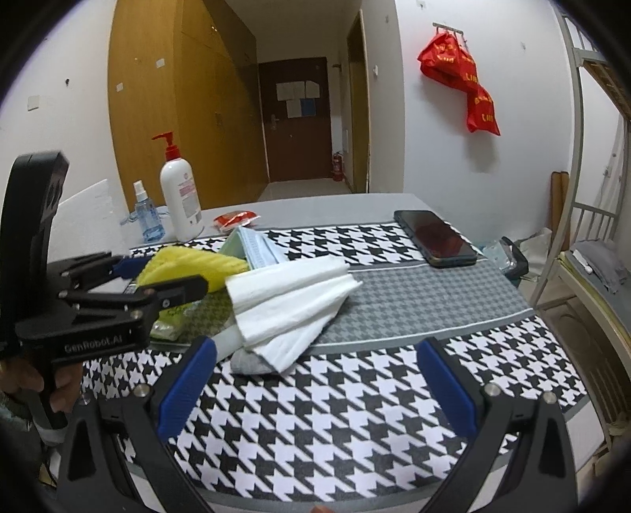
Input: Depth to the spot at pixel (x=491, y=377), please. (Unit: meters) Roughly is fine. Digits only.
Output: 0.14
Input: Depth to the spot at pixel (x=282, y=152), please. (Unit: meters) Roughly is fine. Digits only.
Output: 3.52
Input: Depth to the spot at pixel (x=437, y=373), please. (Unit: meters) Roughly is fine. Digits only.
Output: 0.08
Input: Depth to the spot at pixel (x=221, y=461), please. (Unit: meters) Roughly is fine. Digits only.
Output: 0.11
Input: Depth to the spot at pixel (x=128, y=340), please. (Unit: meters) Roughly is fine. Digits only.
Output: 0.09
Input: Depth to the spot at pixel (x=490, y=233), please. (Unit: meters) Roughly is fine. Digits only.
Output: 1.37
